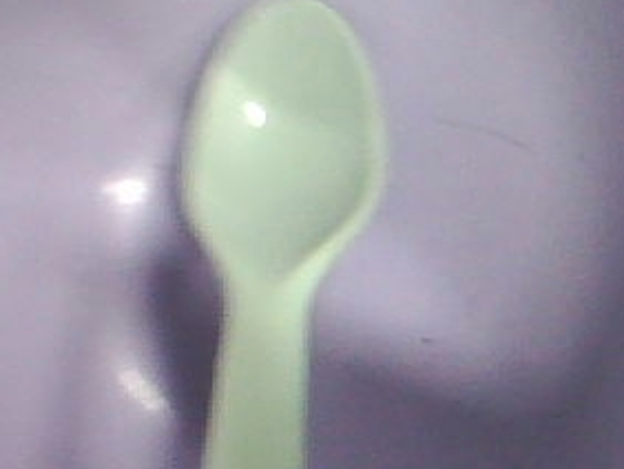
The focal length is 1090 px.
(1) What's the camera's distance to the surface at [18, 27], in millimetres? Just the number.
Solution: 182
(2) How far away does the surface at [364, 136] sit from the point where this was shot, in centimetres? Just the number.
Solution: 20.0
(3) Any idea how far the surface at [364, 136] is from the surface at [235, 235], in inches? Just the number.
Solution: 1.2
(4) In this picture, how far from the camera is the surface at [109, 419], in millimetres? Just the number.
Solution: 207
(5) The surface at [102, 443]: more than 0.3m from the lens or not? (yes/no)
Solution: no
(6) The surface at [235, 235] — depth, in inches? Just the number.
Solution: 8.0
